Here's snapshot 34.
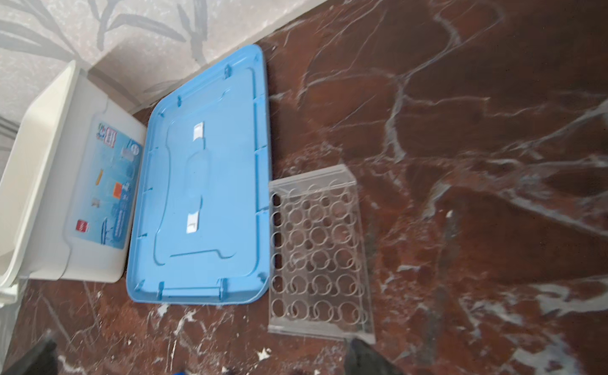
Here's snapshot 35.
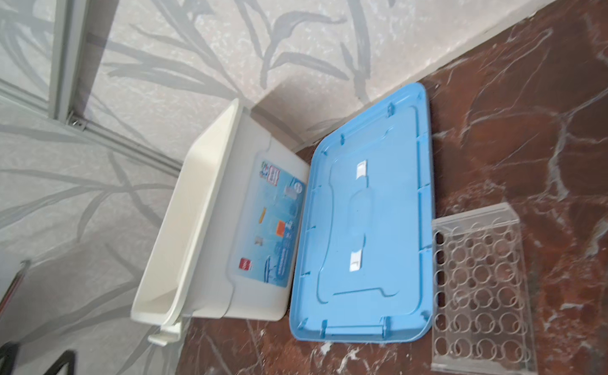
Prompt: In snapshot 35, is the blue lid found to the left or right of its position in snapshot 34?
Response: right

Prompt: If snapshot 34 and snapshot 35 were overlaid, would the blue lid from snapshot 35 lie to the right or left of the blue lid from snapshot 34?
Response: right

